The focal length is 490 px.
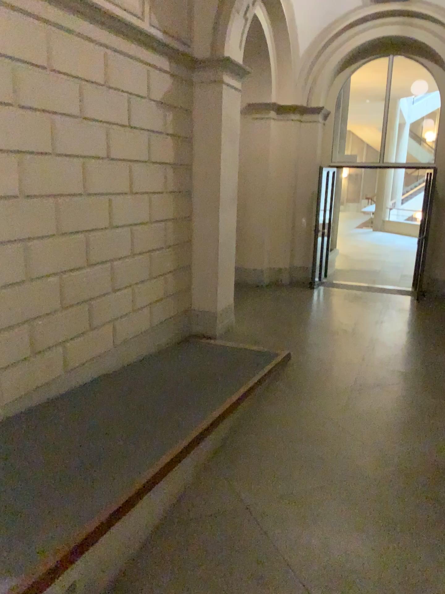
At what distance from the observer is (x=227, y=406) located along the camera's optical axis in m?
3.86

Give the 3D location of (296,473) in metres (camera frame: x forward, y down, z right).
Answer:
(3.27, 1.18, 0.48)

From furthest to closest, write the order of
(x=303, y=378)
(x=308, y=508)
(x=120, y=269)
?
(x=303, y=378) > (x=120, y=269) > (x=308, y=508)

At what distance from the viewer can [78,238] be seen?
3842 mm

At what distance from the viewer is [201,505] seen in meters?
2.91

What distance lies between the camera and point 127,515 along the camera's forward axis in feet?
7.86

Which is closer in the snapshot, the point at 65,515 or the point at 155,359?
the point at 65,515

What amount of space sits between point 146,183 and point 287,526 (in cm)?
325

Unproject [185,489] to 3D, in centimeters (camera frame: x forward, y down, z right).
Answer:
(304, 119, -23)

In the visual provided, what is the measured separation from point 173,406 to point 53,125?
7.21 ft

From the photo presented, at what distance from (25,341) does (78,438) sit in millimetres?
814

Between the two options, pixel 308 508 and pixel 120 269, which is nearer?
pixel 308 508

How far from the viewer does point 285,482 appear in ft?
10.4

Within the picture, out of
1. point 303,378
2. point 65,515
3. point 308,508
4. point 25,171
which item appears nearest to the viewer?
point 65,515

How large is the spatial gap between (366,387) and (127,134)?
3.16 metres

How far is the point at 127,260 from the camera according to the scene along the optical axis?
14.9ft

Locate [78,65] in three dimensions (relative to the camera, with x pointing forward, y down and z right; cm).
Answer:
(364, -170, -107)

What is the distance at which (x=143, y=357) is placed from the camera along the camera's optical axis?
4.86m

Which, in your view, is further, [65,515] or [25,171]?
[25,171]

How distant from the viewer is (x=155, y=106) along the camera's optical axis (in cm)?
479

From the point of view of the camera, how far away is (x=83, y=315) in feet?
13.1

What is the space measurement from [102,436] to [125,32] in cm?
328

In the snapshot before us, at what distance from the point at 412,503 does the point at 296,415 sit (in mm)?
1232
